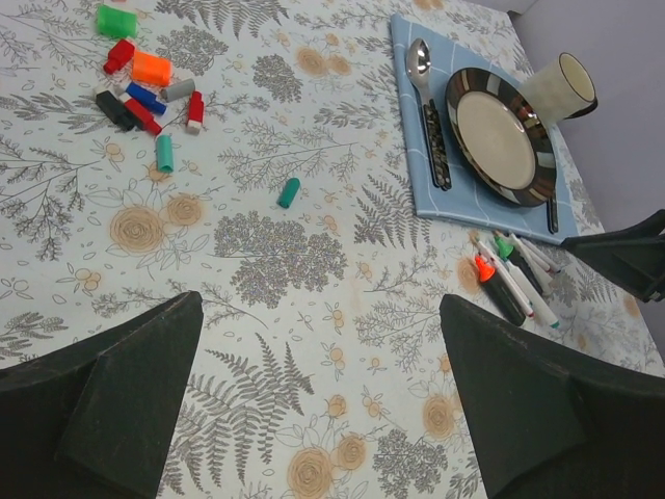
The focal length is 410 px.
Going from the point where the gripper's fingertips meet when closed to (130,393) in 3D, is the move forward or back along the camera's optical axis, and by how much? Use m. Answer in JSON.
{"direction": "back", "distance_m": 0.053}

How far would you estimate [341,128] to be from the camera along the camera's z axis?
461mm

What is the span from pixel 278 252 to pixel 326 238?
0.06m

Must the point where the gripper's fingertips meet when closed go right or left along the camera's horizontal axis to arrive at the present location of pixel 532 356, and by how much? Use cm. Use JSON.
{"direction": "right", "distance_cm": 4.6}

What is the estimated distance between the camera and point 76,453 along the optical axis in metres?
0.07

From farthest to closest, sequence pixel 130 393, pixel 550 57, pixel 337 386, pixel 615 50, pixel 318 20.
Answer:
pixel 550 57 → pixel 615 50 → pixel 318 20 → pixel 337 386 → pixel 130 393

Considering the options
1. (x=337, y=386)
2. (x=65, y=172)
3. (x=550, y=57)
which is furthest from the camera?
(x=550, y=57)

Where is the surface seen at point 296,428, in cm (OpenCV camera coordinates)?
(-2.2, 14.2, 32.8)

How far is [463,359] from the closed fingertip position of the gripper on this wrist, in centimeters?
5.3

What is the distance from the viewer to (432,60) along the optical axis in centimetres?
57.5

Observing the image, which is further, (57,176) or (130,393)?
(57,176)

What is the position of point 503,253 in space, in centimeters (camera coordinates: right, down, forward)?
(22.7, 0.0, 51.4)

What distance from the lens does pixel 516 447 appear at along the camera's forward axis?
91 millimetres

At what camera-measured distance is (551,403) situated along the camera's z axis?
0.255 ft

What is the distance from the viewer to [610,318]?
609mm

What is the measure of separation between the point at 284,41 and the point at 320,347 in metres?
0.34

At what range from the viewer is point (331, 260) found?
1.305ft

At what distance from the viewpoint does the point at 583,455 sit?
68 millimetres

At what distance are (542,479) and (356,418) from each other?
0.963 ft

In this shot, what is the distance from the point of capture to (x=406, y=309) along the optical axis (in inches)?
16.65

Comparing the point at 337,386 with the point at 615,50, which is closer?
the point at 337,386

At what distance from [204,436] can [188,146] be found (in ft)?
0.79

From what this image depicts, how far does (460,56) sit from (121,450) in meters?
0.67

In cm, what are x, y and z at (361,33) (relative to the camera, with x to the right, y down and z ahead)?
(4.8, -28.9, 53.4)

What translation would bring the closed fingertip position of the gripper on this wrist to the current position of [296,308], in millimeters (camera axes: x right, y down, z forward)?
(-23, 31, 214)

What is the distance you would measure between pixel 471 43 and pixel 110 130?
0.59 meters

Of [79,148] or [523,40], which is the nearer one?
[79,148]
